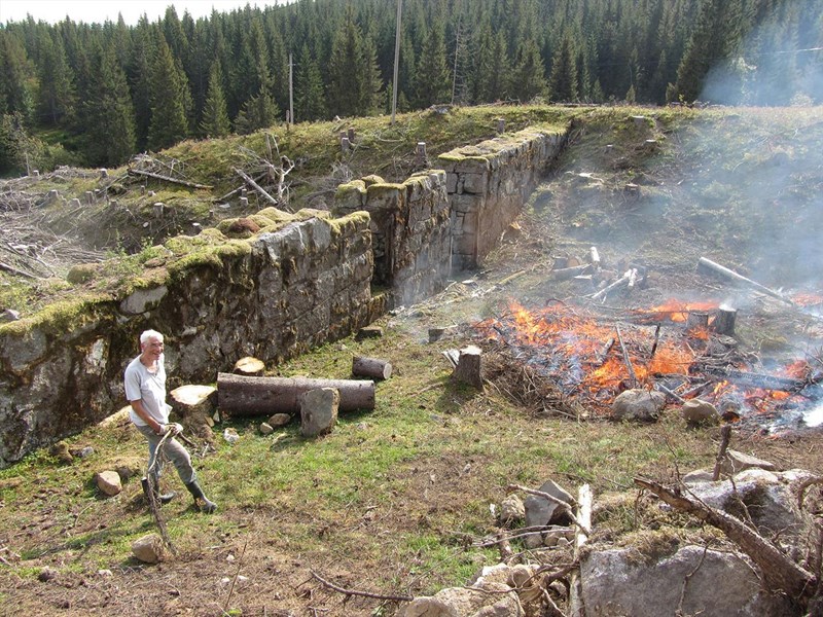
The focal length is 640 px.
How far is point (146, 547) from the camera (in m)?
4.902
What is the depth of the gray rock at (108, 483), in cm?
605.7
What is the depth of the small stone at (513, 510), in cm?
552.3
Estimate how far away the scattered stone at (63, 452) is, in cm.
651.6
